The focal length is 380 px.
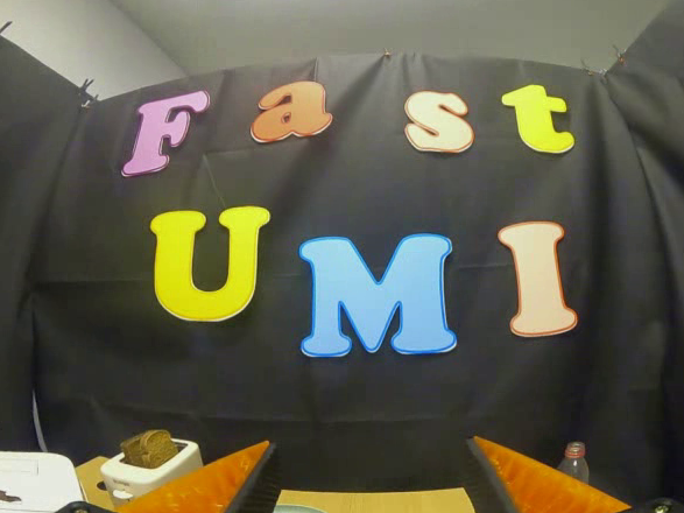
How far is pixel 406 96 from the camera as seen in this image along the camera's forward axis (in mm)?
992

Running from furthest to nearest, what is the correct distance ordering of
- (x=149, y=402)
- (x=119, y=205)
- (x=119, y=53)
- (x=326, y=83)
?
(x=119, y=53) → (x=326, y=83) → (x=119, y=205) → (x=149, y=402)

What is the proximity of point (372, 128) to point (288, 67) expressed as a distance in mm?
429

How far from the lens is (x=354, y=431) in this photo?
74.2cm

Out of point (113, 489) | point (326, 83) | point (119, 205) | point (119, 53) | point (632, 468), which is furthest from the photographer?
point (119, 53)

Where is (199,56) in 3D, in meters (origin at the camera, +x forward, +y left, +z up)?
(2.119, 1.003, 1.594)

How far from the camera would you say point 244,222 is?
35.55 inches

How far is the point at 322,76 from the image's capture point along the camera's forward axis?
105.0cm

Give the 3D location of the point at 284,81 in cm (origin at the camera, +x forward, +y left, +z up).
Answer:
(105.5, 18.7, 63.1)

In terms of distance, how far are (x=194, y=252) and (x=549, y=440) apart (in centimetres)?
101.2

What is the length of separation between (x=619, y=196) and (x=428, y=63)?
740 mm

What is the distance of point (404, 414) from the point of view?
29.16 inches

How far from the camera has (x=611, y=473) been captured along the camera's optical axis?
562mm

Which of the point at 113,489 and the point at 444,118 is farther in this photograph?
the point at 444,118

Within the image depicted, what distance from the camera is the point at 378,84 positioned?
1.018 m

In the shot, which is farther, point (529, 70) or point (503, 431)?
point (529, 70)

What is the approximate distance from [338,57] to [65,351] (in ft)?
4.268

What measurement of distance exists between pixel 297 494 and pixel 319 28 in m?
2.490

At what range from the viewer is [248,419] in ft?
2.538

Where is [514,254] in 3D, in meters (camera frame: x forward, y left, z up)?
(0.809, -0.402, 0.011)

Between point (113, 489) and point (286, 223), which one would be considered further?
point (286, 223)

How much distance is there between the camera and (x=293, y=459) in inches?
29.10

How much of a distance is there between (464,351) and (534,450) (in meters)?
0.334
